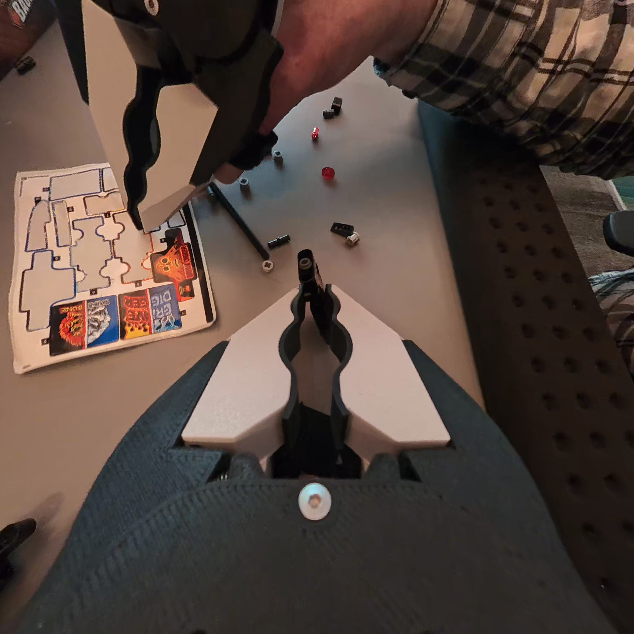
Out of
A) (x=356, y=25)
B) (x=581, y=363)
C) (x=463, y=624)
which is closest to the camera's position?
(x=463, y=624)

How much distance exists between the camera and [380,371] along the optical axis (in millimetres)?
82

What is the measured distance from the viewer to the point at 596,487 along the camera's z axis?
0.471ft

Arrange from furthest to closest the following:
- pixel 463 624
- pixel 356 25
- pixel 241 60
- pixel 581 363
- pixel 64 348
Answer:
pixel 581 363
pixel 64 348
pixel 356 25
pixel 241 60
pixel 463 624

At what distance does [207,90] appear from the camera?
0.11 meters

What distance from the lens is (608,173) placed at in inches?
9.54

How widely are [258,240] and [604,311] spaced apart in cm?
31.2

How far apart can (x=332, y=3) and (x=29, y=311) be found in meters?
0.22

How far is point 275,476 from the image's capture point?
0.14 meters

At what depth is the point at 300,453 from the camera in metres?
0.15

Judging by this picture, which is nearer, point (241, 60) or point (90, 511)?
point (90, 511)

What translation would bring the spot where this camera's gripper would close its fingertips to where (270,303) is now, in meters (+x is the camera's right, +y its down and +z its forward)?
(-0.031, 0.006, 0.025)

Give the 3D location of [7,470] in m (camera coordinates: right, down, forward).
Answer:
(-0.149, 0.074, 0.128)

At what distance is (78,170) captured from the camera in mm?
190

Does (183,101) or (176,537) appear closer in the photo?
(176,537)

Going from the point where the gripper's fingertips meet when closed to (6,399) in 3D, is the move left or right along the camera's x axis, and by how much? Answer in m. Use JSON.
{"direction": "left", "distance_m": 0.161}

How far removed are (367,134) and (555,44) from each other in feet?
0.43

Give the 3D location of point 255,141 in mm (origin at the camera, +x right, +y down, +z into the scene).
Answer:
(-32, -93, 140)

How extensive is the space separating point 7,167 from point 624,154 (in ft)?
1.54

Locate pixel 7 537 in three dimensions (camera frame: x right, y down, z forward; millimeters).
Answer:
(-126, 89, 108)

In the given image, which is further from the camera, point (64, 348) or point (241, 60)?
point (64, 348)

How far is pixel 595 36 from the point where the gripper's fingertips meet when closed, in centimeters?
23.1

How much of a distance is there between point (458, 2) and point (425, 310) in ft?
0.55

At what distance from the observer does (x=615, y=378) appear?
6.66 inches

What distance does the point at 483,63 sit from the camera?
0.16 m

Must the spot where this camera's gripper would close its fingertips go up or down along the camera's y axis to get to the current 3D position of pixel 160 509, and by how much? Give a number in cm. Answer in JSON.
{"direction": "down", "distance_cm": 5.0}

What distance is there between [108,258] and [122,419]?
10.2 centimetres
